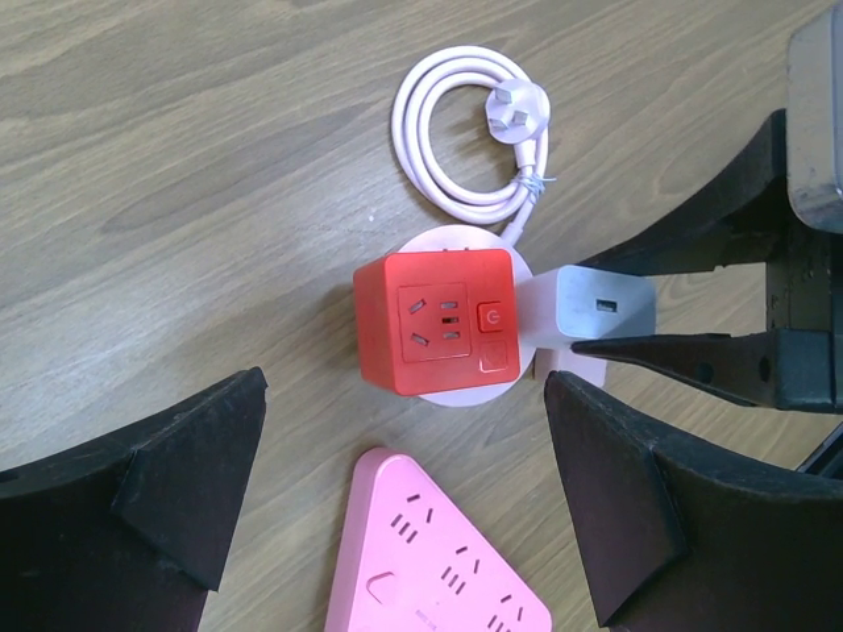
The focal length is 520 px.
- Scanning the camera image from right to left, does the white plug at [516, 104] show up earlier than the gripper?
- yes
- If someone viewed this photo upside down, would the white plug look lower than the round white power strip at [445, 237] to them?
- yes
